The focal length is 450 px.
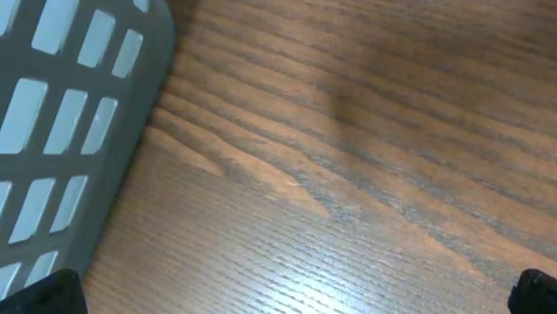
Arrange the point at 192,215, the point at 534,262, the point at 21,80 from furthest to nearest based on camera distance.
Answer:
the point at 192,215 → the point at 534,262 → the point at 21,80

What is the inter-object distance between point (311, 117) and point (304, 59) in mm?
29

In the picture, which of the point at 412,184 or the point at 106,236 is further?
the point at 106,236

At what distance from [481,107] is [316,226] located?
0.306 feet

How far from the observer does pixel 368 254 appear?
0.676ft

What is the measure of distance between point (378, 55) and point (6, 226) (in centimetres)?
16.7

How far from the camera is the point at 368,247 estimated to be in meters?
0.21

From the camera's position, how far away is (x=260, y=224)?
22.0 cm

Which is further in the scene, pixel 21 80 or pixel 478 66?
pixel 478 66

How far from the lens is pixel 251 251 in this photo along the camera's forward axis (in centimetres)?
22.1

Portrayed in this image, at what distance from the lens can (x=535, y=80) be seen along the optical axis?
191 mm

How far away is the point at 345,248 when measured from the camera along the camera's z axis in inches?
8.23

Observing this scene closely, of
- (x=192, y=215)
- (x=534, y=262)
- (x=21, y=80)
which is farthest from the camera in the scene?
(x=192, y=215)

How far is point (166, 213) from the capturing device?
23.3 centimetres

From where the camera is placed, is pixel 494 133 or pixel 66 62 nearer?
pixel 66 62

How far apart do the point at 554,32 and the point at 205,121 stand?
6.66 inches

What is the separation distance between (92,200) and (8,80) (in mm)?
90

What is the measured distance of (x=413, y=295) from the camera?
20.0cm

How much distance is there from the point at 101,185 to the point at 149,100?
0.161ft

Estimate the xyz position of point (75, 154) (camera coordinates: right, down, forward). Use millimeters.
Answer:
(-79, -1, 176)

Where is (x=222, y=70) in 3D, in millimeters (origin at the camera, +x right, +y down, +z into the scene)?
(-29, -45, 230)

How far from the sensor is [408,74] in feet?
0.67

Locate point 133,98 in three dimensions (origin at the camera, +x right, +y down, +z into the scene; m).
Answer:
(-0.067, -0.027, 0.206)
